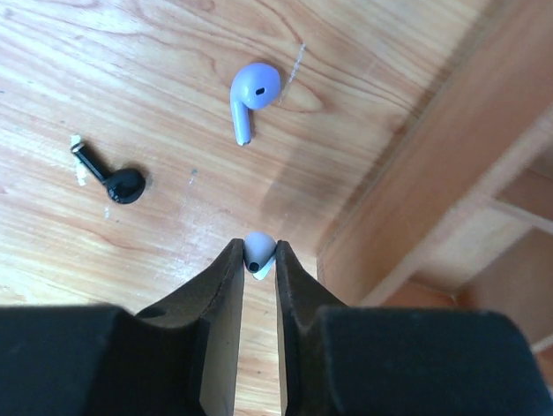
what depth is the spot at pixel (85, 11) at
I need it in inches.
4.4
distance the spot at pixel (475, 34) and the spot at pixel (57, 69)
I need it in inches.
5.9
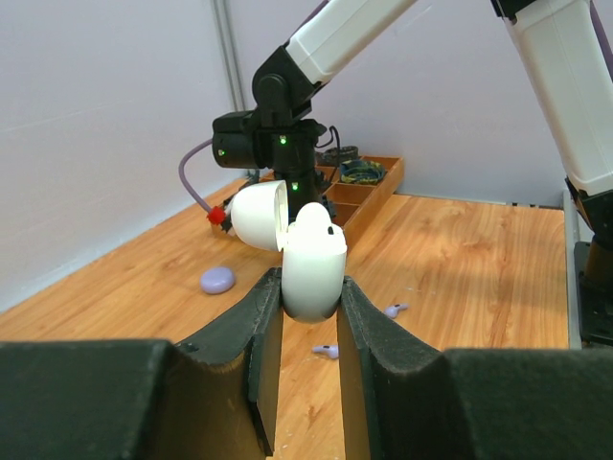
what depth is the spot at pixel (576, 311) at
I need it in inches.
16.5
distance the spot at pixel (302, 86) and the spot at pixel (232, 350)
I need it in inches.
14.8
